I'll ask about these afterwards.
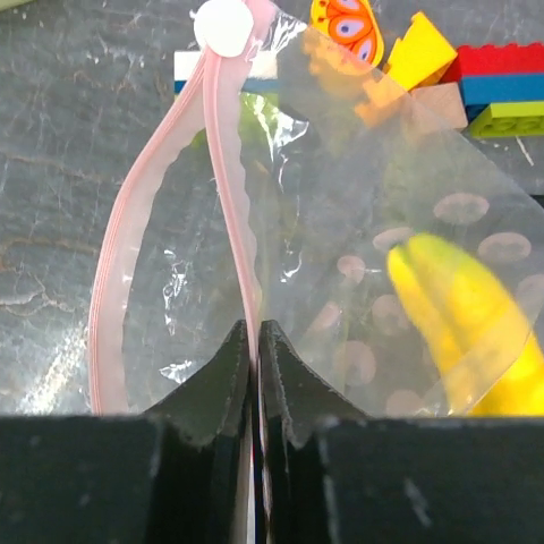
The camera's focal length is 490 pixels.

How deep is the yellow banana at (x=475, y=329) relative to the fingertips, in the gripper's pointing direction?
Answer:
8.2 cm
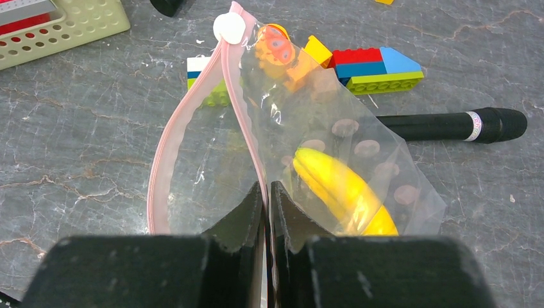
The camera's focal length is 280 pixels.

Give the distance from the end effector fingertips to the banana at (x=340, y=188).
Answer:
16.2 cm
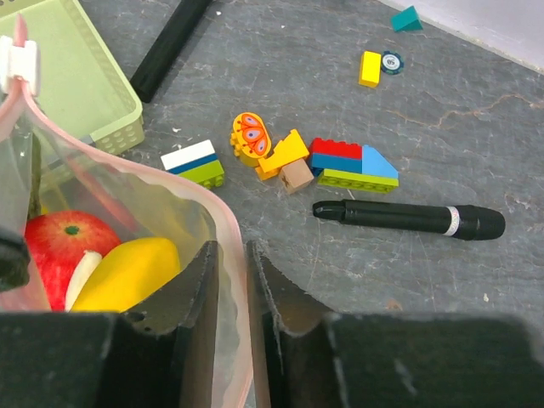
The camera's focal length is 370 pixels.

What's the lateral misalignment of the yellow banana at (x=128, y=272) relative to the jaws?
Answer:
left: 5.3 cm
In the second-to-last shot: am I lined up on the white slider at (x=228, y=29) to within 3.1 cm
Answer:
no
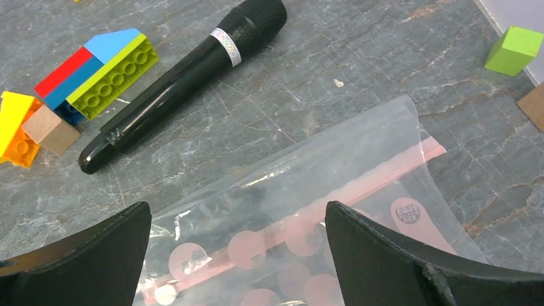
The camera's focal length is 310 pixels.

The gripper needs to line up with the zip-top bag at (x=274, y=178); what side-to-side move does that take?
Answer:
right: 3.1 cm
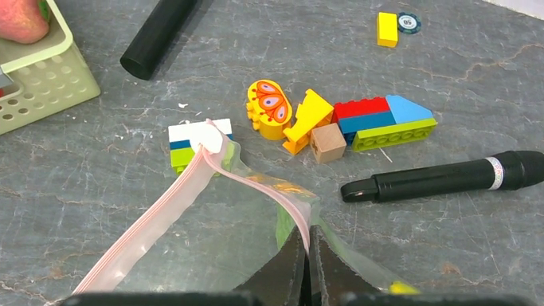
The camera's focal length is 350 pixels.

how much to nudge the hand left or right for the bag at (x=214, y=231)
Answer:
left: 9.7 cm
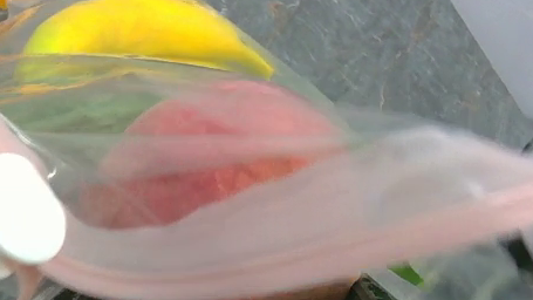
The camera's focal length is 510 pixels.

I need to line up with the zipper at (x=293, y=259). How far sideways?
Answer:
right: 1.1 cm
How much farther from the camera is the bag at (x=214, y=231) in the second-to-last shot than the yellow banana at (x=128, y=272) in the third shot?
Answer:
16.7 cm
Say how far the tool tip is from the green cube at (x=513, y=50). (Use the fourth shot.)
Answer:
26.3 cm
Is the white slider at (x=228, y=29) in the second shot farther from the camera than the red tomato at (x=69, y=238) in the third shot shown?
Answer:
no
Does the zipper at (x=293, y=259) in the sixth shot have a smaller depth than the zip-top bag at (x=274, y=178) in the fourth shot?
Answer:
yes
